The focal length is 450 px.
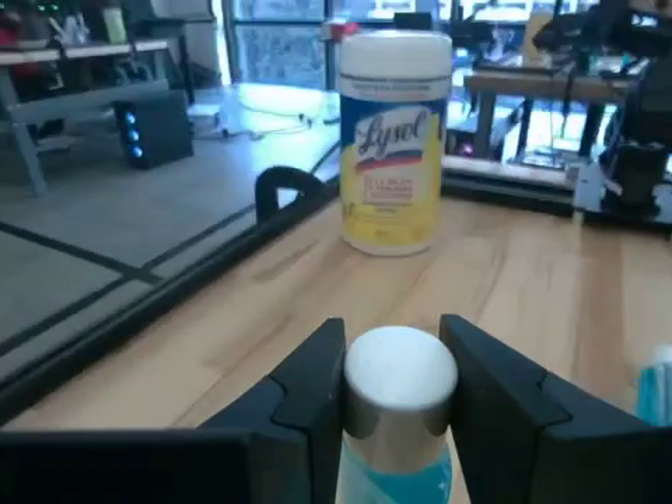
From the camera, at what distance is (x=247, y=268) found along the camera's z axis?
0.466 meters

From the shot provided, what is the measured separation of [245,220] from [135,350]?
240.0 centimetres

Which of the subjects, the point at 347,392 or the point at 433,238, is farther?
the point at 433,238

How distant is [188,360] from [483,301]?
0.833 ft

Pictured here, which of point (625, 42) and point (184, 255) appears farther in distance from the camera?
point (184, 255)

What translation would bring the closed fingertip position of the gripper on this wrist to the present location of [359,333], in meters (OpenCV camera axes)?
(0.004, 0.047, 0.260)

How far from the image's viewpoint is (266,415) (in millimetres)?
61

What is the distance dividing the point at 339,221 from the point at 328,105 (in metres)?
4.748

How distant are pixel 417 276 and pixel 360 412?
0.371 meters

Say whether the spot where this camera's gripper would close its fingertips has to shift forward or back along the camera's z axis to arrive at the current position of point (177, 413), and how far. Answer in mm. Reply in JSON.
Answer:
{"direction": "forward", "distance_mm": 192}

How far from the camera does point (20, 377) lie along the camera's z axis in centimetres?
30.9

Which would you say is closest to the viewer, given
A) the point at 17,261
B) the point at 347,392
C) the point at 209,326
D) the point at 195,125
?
the point at 347,392

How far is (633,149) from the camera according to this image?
49.8 cm

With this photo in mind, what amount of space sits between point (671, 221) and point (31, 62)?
376.5 cm

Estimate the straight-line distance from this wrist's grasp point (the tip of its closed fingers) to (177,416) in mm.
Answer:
240

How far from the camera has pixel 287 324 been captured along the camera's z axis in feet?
1.258

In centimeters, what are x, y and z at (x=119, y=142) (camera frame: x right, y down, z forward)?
(-187.1, -95.0, 398.8)

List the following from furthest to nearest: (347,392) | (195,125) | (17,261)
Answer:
(195,125) > (17,261) > (347,392)

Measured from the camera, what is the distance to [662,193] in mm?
534

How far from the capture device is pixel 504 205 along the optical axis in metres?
0.596

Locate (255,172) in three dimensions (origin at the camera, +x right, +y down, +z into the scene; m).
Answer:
(-0.611, -0.601, 3.485)

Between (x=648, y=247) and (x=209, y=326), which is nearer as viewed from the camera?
(x=209, y=326)

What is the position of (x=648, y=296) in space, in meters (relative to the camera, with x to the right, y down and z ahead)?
(0.289, 0.041, 0.404)

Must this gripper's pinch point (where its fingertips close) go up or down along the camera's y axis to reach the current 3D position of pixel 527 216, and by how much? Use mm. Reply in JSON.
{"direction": "up", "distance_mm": 65}

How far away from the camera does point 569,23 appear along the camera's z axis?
1564 millimetres

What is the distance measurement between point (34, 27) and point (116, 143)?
103.7 cm

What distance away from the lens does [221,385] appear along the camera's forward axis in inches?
12.70
